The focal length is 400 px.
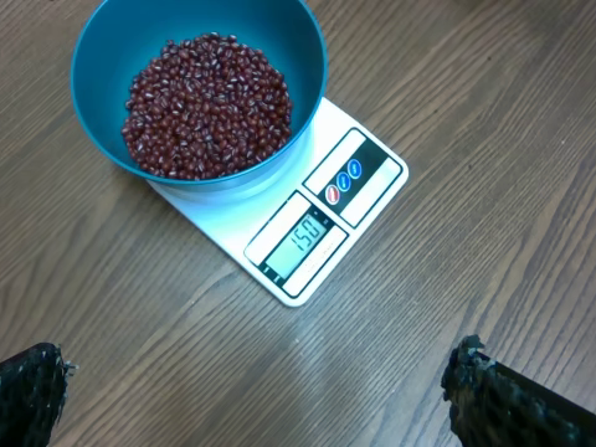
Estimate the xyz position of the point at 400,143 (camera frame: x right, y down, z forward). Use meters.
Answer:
(0.088, -0.070, 0.361)

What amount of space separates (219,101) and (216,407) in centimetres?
23.2

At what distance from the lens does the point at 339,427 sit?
0.300 metres

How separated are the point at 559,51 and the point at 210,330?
0.402 m

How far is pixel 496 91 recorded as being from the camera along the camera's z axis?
37.9 cm

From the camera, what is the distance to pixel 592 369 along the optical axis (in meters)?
0.322

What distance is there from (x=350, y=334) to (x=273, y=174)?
137 mm

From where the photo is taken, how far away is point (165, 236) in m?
0.328

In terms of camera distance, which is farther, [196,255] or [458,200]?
[458,200]

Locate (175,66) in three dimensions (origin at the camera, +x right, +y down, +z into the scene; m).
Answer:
(-0.096, -0.124, 0.309)

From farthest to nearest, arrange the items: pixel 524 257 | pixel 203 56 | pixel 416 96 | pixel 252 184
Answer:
pixel 416 96 → pixel 524 257 → pixel 203 56 → pixel 252 184

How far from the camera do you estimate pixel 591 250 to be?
1.136ft

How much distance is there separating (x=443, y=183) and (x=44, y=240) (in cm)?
34.2

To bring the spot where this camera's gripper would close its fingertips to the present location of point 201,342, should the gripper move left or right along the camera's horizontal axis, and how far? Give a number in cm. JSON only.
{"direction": "left", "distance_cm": 6.5}

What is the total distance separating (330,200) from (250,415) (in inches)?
6.88

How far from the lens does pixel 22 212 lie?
326 millimetres

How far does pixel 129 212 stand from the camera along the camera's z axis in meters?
0.331

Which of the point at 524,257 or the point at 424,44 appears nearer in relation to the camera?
the point at 524,257

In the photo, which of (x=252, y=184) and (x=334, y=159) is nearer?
(x=252, y=184)

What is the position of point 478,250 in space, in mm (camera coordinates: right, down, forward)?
(145, 22, 341)

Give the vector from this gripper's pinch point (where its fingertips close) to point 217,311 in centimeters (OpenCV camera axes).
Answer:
(-5.4, 3.5, 22.0)

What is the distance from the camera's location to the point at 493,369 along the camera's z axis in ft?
0.277

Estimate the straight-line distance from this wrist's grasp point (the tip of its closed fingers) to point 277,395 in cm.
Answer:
22.9

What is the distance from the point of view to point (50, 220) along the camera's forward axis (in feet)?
1.068

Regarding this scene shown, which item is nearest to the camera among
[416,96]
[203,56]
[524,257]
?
[203,56]

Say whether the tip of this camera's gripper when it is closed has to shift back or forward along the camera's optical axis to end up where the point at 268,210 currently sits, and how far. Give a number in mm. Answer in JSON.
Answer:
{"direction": "forward", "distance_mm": 221}

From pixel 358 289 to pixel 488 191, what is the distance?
5.53 inches
